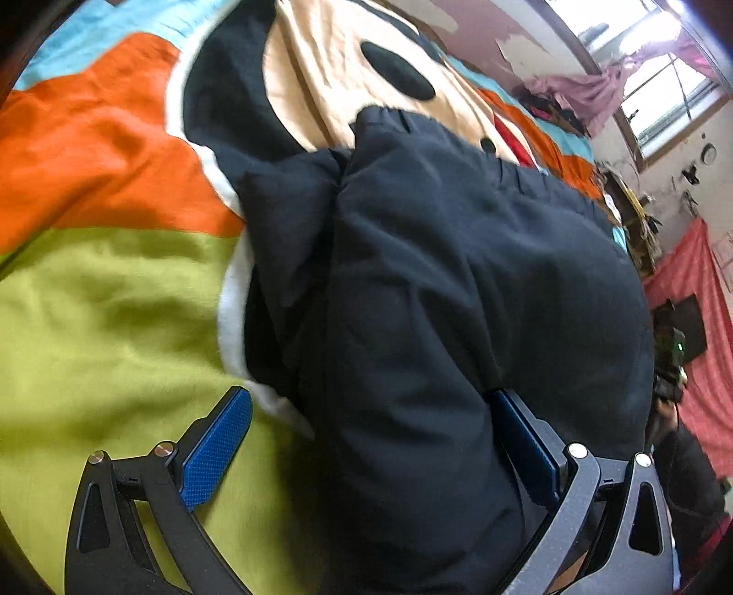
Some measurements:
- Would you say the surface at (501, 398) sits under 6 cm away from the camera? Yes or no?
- No.
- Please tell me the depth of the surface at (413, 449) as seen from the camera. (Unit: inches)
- Somewhere near 2.9 in.
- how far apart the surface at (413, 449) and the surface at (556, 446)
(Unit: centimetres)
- It's about 4.6 cm.
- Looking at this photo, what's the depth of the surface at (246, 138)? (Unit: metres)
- Approximately 0.158 m.
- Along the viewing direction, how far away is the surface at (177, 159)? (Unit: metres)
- 0.122 m from the camera.
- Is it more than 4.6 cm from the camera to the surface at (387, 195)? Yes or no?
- Yes.
